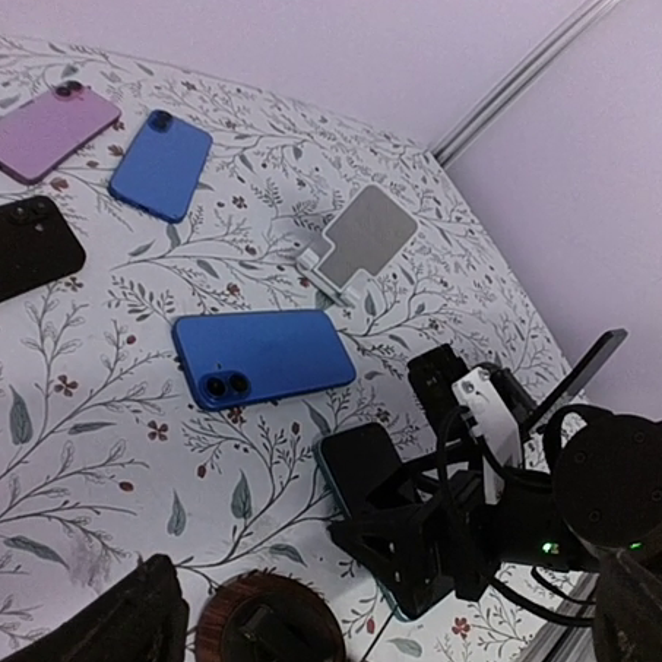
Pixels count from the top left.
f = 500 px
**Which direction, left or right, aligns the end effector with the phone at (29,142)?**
left

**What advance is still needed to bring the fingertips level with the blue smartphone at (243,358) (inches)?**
approx. 9.4 in

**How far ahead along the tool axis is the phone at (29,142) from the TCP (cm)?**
approx. 27.4 cm

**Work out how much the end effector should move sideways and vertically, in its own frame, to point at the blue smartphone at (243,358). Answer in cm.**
left 10.2 cm / down 7.4 cm

